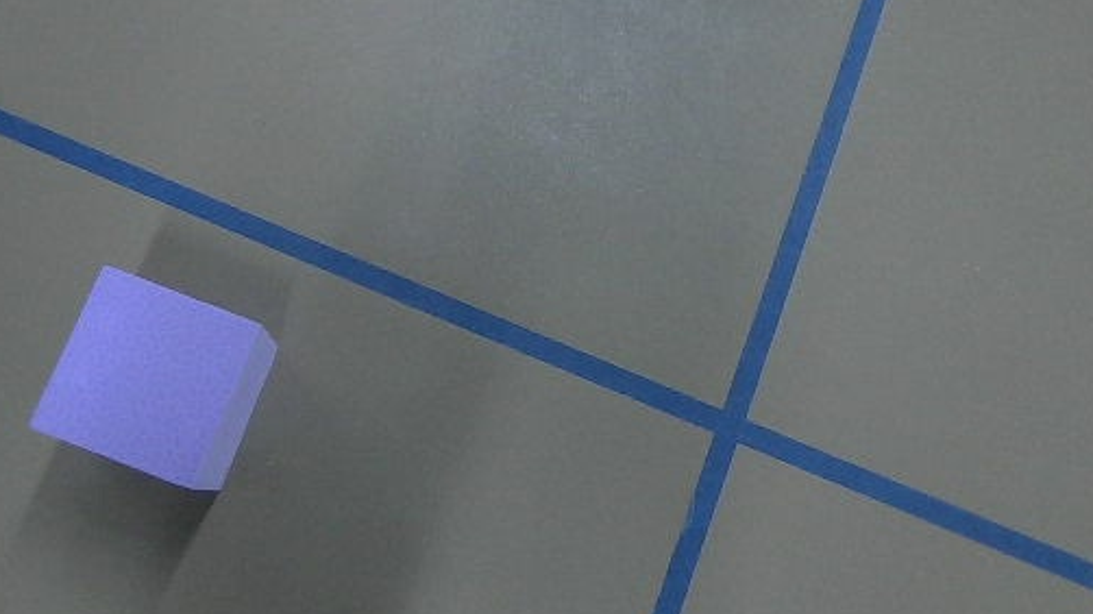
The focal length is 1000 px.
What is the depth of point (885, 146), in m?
0.44
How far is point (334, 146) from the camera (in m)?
0.43
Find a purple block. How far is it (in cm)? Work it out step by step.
Position in the image: (151, 379)
Endpoints: (122, 465), (189, 297)
Size in pixels = √((189 - 122)² + (465 - 297)²) = 181 px
Real size ≈ 6.1 cm
Depth = focal length · real size / size in pixels = 1000 · 6.1 / 181 = 33.7 cm
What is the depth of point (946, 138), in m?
0.44
